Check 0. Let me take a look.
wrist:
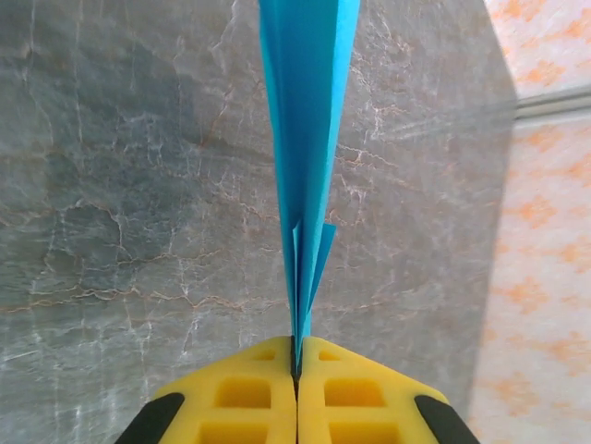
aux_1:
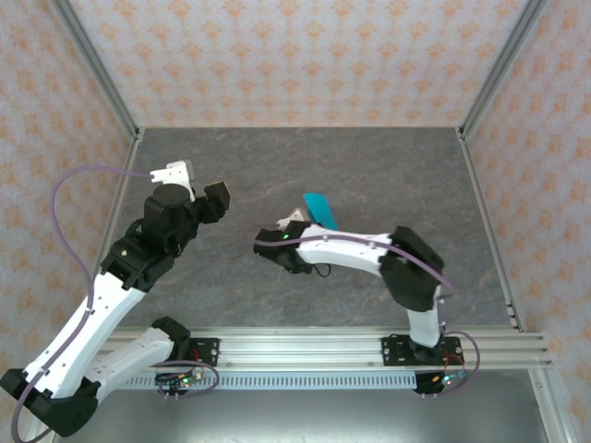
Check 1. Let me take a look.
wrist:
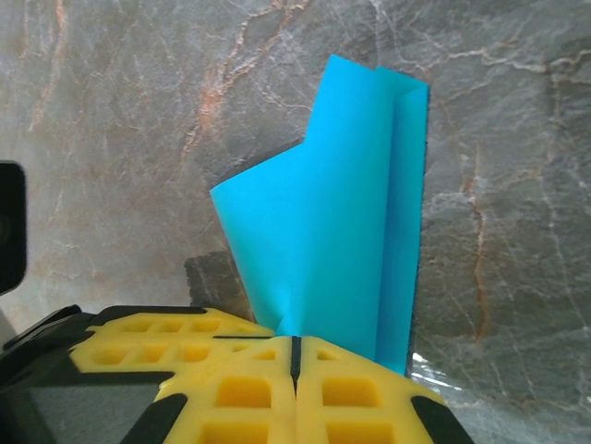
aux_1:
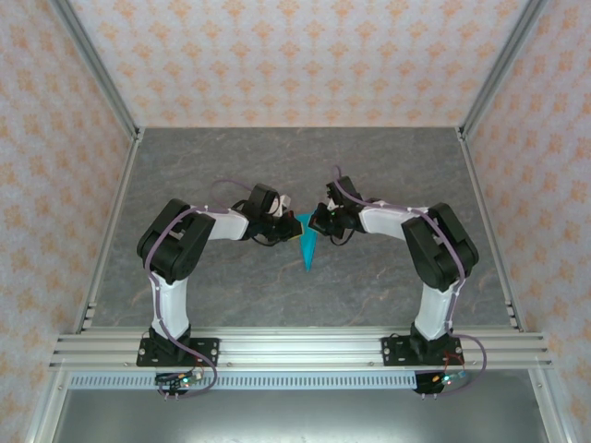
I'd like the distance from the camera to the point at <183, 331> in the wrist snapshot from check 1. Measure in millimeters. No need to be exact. 121 mm
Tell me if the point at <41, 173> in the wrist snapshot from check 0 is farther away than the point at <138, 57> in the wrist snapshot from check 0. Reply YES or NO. NO
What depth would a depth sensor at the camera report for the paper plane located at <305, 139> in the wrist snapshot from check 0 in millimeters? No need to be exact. 75 mm
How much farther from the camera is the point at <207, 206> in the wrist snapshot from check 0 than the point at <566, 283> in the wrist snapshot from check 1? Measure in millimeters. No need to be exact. 120 mm
